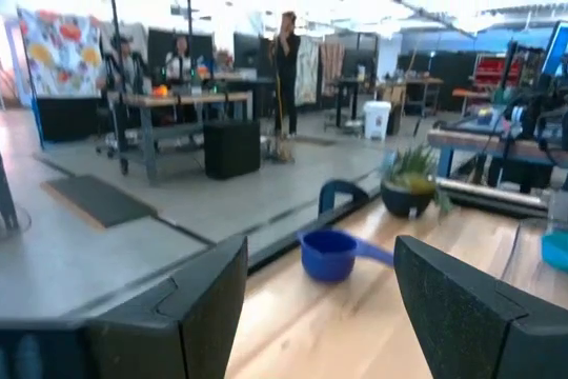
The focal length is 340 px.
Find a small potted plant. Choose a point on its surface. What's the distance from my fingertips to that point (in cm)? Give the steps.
Where the fingertips would meet: at (326, 252), depth ≈ 11.0 cm
Small potted plant: at (410, 190), depth ≈ 62.1 cm
Forward = object depth − fingertip depth = 62.1 − 11.0 = 51.1 cm
Right of the fingertips ≈ 20.1 cm
Down from the fingertips ≈ -2.4 cm
Straight-line distance = √(forward² + right² + down²) = √(51.1² + 20.1² + (-2.4)²) = 55.0 cm
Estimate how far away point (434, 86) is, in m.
6.207
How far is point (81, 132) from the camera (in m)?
5.009
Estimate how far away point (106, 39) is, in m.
4.890
